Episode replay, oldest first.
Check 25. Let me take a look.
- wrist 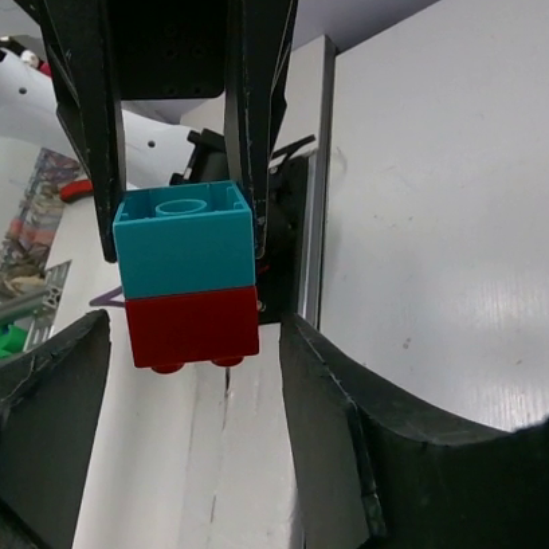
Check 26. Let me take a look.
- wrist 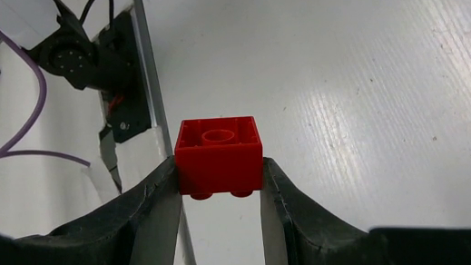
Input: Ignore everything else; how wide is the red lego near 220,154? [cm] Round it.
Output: 3 centimetres.
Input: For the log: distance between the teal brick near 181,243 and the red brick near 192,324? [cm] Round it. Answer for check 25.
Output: 2 centimetres.
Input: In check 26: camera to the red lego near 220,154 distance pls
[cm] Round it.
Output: 13 centimetres.
